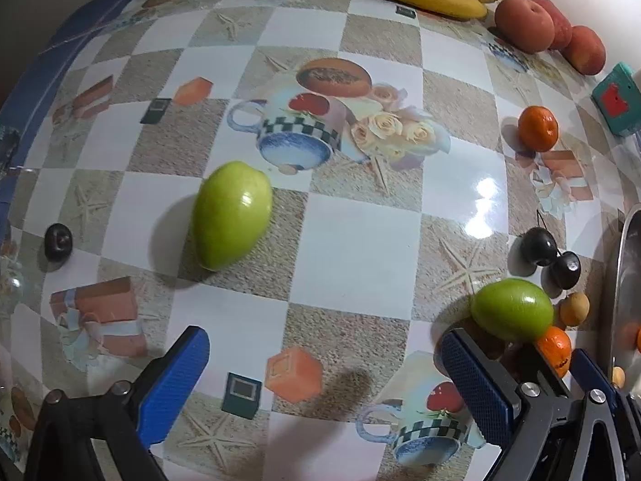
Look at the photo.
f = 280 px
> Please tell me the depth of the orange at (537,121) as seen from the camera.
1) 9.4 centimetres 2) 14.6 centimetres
2
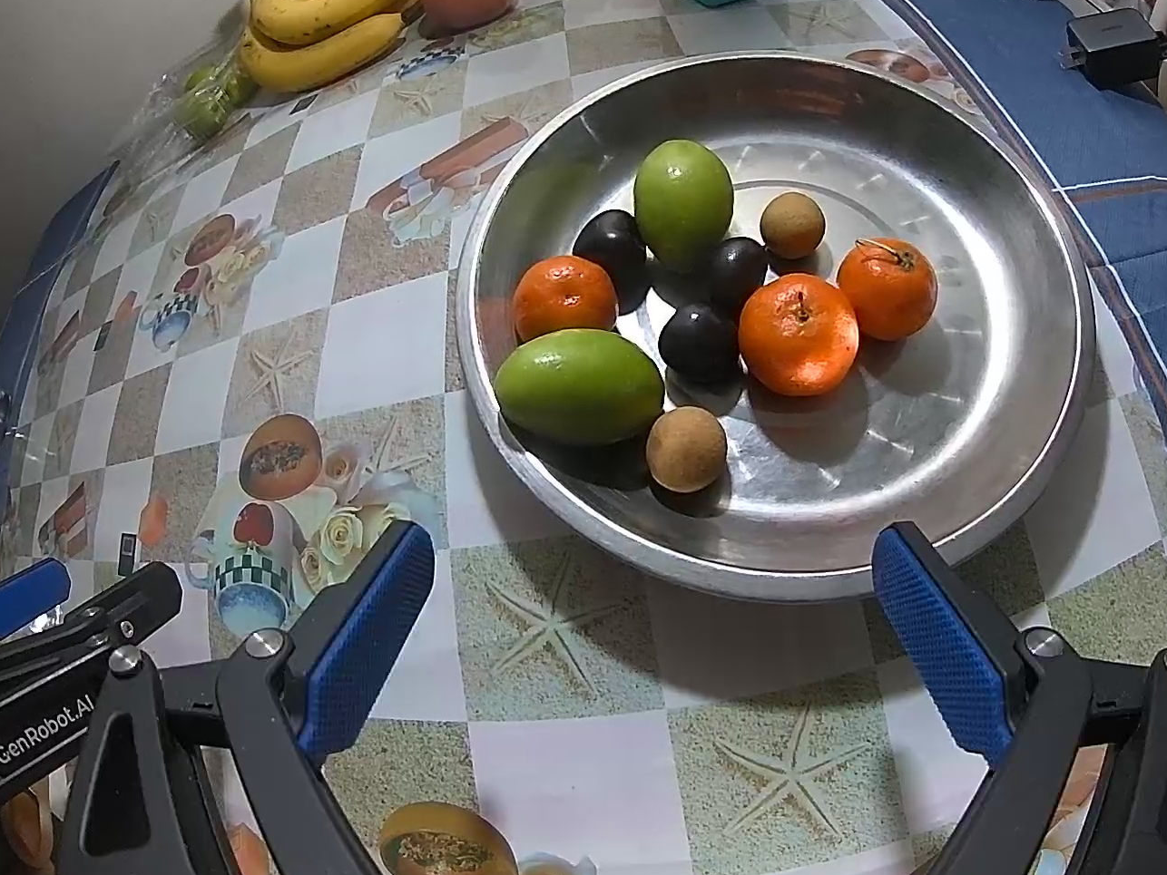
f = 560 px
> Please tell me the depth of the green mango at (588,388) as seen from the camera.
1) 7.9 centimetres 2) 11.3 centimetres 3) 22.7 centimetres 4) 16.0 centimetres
4
